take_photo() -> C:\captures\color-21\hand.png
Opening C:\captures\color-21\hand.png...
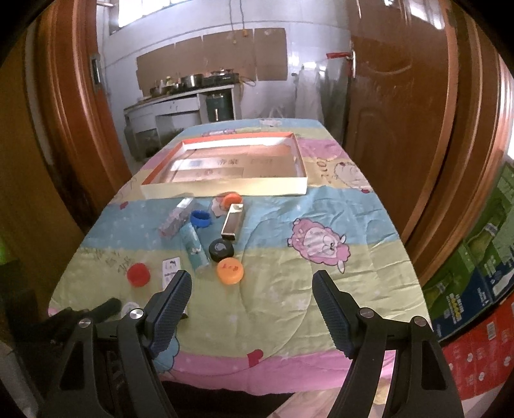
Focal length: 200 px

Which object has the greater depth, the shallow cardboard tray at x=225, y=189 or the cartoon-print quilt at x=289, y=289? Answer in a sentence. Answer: Of the two, the shallow cardboard tray at x=225, y=189 and the cartoon-print quilt at x=289, y=289, the farther is the shallow cardboard tray.
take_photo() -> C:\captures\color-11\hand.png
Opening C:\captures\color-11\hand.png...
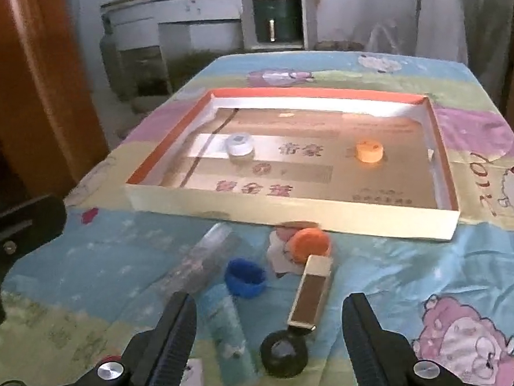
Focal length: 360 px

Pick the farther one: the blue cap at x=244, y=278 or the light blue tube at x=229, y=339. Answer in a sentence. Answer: Measured from the camera, the farther of the blue cap at x=244, y=278 and the light blue tube at x=229, y=339 is the blue cap.
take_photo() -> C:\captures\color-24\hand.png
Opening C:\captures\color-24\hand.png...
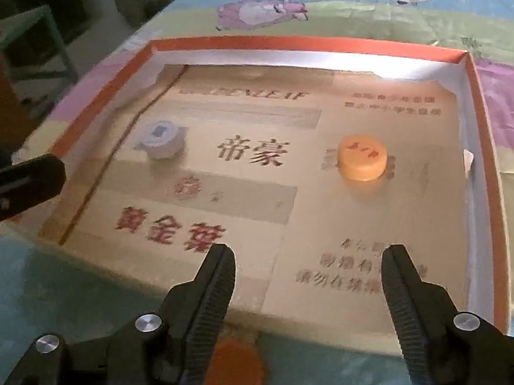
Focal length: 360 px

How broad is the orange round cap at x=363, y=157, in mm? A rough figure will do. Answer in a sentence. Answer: The width of the orange round cap at x=363, y=157 is 30 millimetres.
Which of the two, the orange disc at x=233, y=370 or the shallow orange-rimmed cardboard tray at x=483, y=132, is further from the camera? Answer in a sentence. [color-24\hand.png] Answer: Measured from the camera, the farther of the orange disc at x=233, y=370 and the shallow orange-rimmed cardboard tray at x=483, y=132 is the shallow orange-rimmed cardboard tray.
